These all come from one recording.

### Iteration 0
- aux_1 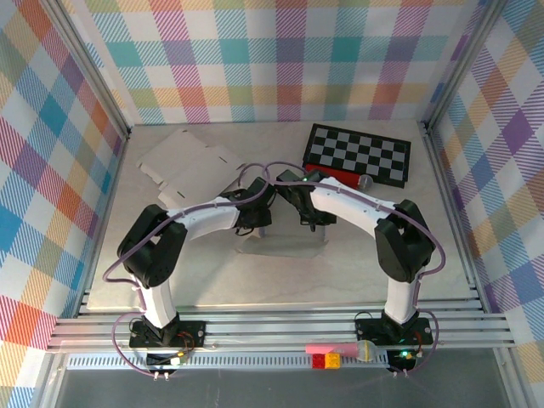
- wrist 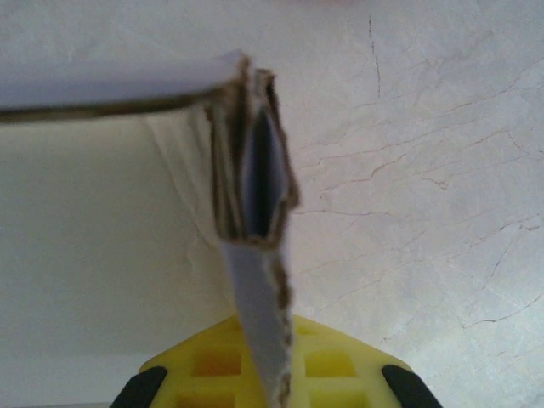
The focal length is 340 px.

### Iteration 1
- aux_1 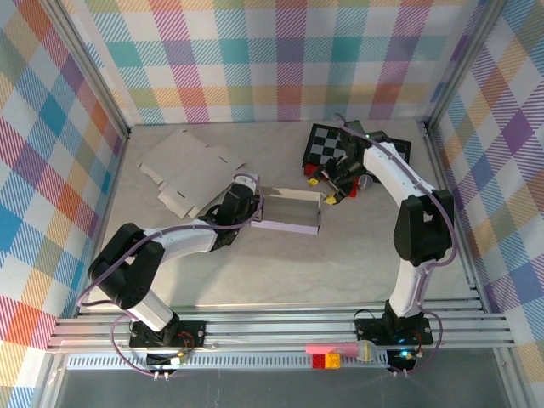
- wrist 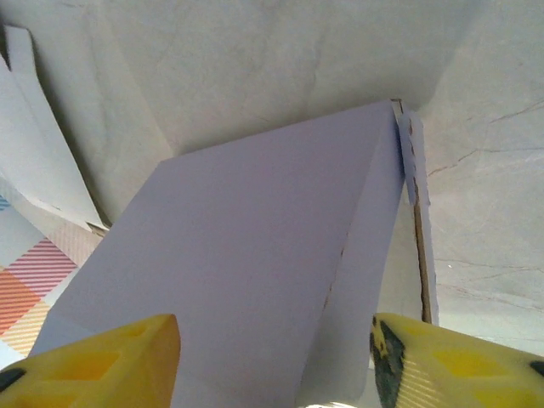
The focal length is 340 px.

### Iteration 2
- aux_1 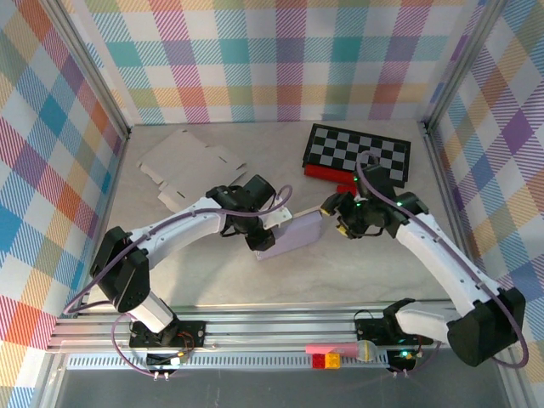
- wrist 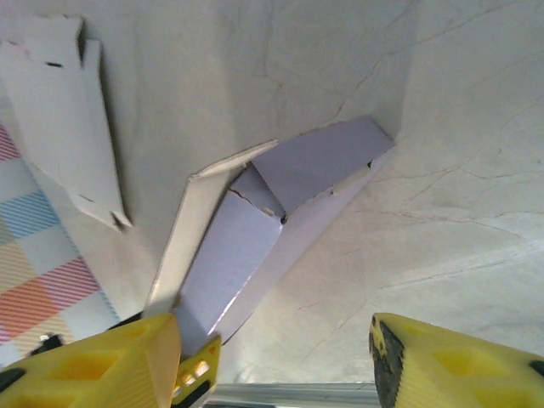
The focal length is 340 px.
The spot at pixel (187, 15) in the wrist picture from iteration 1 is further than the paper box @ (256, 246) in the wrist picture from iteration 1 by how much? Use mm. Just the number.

58

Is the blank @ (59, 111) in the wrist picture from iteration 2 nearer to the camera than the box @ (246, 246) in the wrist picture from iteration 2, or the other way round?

box

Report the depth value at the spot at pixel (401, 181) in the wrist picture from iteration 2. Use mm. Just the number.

237

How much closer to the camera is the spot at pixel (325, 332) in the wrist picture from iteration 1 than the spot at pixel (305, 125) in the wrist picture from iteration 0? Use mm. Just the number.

81

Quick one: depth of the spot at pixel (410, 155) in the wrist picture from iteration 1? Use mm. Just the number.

147

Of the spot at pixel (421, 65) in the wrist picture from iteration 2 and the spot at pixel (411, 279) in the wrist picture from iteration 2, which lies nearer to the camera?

spot at pixel (421, 65) in the wrist picture from iteration 2

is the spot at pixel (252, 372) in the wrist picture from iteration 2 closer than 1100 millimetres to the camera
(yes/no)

Yes.

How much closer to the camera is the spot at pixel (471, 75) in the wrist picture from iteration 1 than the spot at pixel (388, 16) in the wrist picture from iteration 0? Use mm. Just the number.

45

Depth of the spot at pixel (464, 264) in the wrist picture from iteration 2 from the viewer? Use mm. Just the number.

231

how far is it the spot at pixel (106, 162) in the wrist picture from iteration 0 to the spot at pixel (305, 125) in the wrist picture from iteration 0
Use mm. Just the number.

102

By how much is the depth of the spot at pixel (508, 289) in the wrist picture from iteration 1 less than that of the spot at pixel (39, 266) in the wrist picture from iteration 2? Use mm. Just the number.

486

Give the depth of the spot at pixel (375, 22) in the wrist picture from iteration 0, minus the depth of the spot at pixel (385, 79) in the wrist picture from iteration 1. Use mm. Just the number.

25

